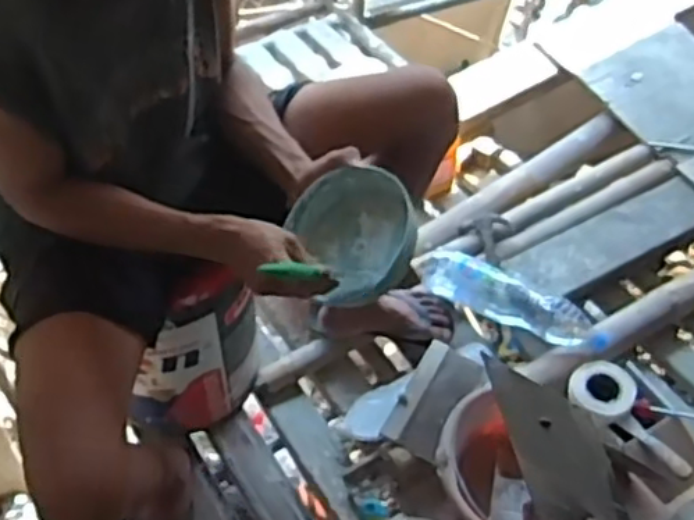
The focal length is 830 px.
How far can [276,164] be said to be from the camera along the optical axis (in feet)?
3.69

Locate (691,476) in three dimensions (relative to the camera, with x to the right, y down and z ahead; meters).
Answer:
(0.553, 0.347, 1.312)

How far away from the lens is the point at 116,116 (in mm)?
995

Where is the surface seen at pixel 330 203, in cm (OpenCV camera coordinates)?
(-2.1, -7.3, 107.5)

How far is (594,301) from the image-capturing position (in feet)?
5.20

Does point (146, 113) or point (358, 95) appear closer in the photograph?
point (146, 113)

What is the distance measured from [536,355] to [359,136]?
0.56 meters

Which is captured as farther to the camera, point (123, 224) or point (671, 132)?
point (671, 132)

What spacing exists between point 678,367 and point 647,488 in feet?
0.96

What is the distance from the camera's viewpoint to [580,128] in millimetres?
1823

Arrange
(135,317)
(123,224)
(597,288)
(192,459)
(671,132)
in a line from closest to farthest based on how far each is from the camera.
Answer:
1. (123,224)
2. (135,317)
3. (192,459)
4. (597,288)
5. (671,132)

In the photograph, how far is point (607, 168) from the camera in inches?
67.81

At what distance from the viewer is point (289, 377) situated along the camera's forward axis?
1508 millimetres

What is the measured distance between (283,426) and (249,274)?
0.53 metres

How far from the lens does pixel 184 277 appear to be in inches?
45.40

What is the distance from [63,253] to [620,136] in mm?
1246

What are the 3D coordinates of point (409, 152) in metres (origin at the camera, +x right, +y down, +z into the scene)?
(0.096, -0.165, 1.272)

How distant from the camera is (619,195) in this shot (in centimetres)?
169.4

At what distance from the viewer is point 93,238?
1.04 metres

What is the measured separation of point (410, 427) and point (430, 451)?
0.05 m

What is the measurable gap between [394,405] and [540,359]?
287 millimetres

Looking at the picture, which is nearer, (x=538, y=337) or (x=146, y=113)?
(x=146, y=113)

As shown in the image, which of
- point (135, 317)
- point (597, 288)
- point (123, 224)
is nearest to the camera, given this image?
point (123, 224)
